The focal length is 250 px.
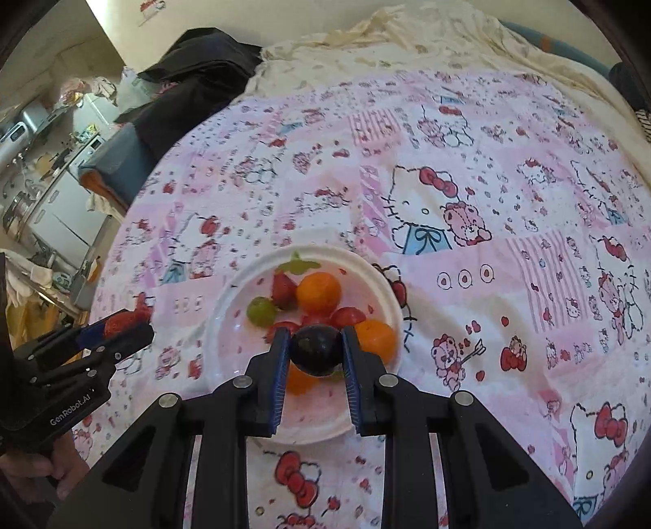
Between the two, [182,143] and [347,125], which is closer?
[347,125]

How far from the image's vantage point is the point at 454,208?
0.240 metres

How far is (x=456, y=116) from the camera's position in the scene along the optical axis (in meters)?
0.323

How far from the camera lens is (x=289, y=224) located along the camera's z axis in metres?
0.302

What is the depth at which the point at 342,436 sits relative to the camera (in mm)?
179

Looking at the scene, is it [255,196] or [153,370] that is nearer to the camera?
[153,370]

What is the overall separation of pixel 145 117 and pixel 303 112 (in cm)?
42.0

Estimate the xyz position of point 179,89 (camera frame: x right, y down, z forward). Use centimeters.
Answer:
(-46.1, -61.6, 59.1)

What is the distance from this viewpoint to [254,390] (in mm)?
76

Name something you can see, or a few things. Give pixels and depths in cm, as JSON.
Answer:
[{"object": "dark plum-like fruit", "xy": [314, 348], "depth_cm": 11.2}]

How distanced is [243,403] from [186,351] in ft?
0.771

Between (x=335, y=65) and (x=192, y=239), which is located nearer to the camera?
(x=192, y=239)

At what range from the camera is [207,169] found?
42.6cm

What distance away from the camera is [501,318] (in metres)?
0.172

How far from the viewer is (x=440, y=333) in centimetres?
19.6

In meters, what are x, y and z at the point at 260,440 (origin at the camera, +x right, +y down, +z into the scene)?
(-0.051, 0.159, 0.192)

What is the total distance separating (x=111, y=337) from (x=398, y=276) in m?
0.238

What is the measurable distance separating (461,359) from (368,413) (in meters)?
0.162
